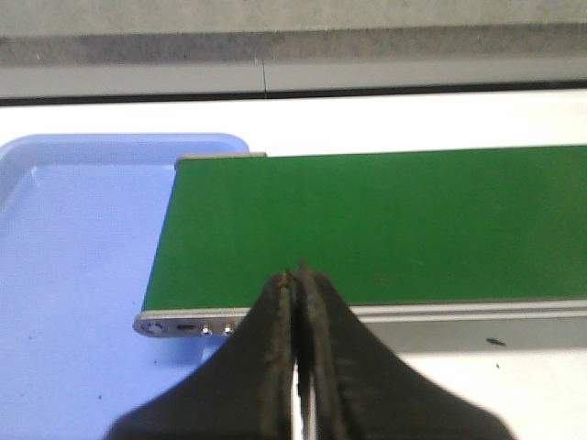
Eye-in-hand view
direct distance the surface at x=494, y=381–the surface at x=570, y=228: 12.0 centimeters
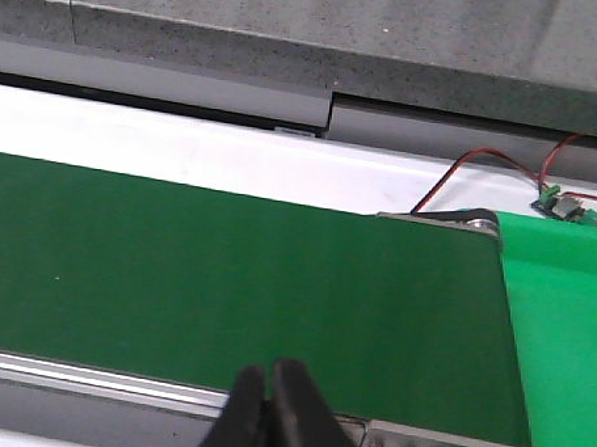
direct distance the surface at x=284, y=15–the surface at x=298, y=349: 33.5 centimeters
